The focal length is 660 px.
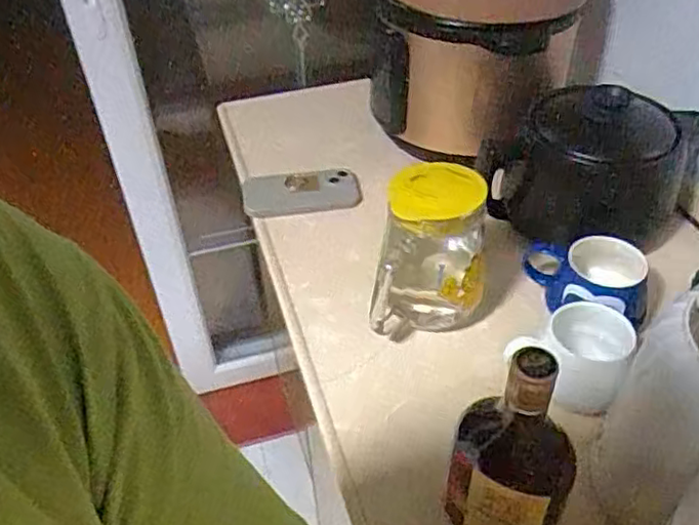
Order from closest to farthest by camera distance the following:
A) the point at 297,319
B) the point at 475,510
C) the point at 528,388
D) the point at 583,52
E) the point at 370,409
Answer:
the point at 528,388 < the point at 475,510 < the point at 370,409 < the point at 297,319 < the point at 583,52

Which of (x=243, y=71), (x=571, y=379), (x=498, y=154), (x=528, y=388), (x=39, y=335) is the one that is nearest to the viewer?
(x=39, y=335)

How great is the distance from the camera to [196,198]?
1599mm

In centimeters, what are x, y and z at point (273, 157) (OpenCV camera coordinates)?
(-13.6, -18.7, 116.8)

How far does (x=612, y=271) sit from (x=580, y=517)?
0.271 metres

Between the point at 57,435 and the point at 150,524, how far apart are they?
0.044 meters

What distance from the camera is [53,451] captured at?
176mm

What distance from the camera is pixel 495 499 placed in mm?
474

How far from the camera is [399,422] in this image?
63.5 centimetres

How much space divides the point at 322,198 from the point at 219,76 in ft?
2.043

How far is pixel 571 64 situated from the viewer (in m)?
1.008

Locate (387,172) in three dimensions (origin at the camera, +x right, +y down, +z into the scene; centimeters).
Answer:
(5.7, -13.4, 97.9)

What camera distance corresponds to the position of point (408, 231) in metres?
0.621

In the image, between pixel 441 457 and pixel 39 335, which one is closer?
pixel 39 335

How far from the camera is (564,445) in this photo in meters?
0.452

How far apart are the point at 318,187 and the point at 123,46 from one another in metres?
0.404

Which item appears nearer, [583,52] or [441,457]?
[441,457]

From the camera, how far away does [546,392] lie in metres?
0.410

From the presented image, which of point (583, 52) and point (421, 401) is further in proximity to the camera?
point (583, 52)

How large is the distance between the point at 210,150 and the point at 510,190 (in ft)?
2.707

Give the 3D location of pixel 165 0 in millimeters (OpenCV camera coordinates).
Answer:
(-390, -555, 1391)

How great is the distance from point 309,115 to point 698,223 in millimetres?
611

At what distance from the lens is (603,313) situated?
626mm
